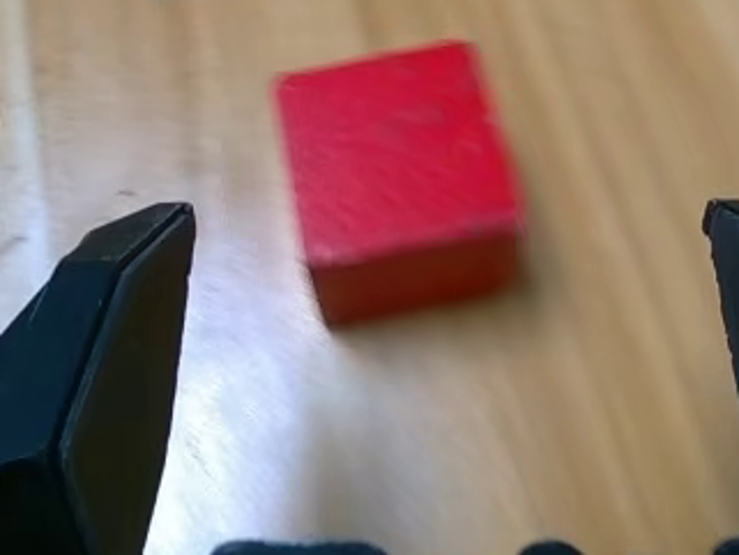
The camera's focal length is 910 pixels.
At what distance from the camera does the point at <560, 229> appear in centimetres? 19.6
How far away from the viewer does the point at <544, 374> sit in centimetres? 18.5
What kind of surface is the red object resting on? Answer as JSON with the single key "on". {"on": "wooden surface"}
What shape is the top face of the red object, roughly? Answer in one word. Square
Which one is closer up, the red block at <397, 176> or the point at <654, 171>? red block at <397, 176>
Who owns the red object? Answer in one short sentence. I can't tell who owns it from the photo.
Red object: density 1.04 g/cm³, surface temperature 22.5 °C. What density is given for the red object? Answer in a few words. 1.04 g/cm³
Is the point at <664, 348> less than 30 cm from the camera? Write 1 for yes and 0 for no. 1
